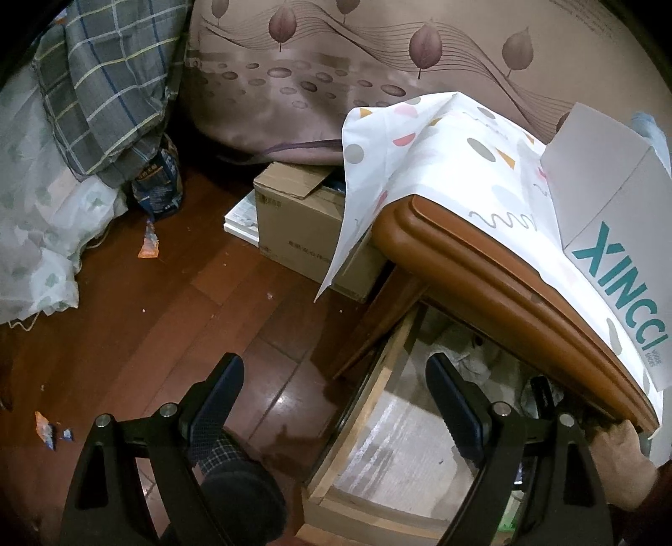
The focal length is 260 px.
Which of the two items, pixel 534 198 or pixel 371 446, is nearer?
pixel 534 198

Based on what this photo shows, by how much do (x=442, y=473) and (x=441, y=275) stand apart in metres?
0.279

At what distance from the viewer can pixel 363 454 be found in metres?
0.245

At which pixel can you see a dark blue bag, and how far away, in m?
(157, 185), 0.573 m

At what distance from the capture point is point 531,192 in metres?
0.164

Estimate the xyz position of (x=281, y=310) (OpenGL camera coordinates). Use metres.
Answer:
(-0.125, -0.057, -0.591)

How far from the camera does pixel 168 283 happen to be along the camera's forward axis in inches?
22.40

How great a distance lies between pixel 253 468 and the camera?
0.332 meters

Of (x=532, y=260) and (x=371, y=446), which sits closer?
(x=532, y=260)

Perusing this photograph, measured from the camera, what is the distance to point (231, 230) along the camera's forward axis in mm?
665

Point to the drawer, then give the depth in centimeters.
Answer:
(361, 424), 20.3 centimeters

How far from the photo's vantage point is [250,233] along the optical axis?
64.8 cm

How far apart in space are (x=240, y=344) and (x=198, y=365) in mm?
110

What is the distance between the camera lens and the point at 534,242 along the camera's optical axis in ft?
0.404

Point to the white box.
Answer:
(605,219)

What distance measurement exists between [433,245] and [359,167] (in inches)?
11.60

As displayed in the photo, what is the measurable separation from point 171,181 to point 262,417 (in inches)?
26.49

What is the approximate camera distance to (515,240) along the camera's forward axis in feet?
0.388

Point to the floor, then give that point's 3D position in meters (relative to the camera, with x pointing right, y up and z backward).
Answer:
(176, 303), at (-0.389, -0.043, -0.550)

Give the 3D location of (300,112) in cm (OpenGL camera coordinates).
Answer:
(-7.5, 37.1, -46.2)

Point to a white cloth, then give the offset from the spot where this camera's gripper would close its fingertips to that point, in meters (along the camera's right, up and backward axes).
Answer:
(424, 151), offset (0.063, 0.129, -0.028)

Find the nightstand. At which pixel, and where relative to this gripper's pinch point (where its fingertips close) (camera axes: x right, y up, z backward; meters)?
[483, 269], offset (0.074, 0.043, 0.017)

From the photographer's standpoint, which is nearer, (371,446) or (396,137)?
(371,446)
